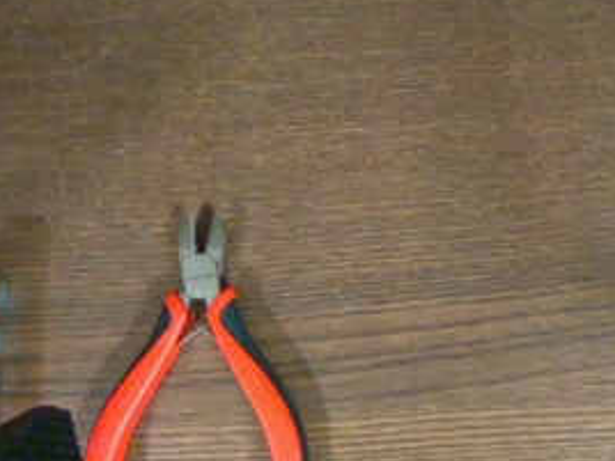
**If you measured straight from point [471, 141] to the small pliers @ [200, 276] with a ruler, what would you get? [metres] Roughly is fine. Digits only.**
0.11

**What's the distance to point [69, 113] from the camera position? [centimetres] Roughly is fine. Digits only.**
29

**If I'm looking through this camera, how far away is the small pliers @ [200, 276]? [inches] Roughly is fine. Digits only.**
11

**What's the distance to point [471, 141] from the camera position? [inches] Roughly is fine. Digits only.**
10

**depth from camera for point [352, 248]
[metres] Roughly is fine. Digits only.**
0.27

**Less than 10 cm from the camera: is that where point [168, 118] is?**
No.

